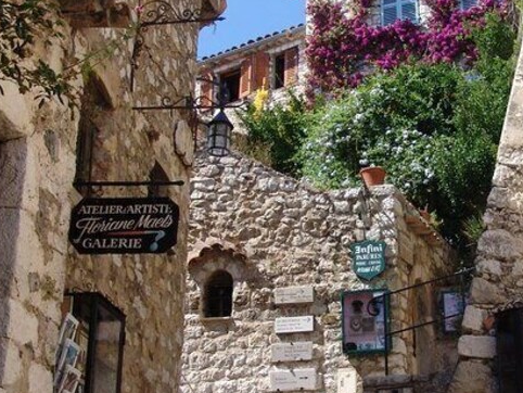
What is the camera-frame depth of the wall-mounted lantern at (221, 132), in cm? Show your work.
Edges: (221, 107), (219, 157)
Actual size across the view: about 39.0 cm
Size in pixels = sqrt((221 - 219)^2 + (157 - 107)^2) = 50 px
Focal length: about 1080 px
Distance from the camera = focal length * actual size / size in pixels = 1080 * 39.0 / 50 = 842.4 cm
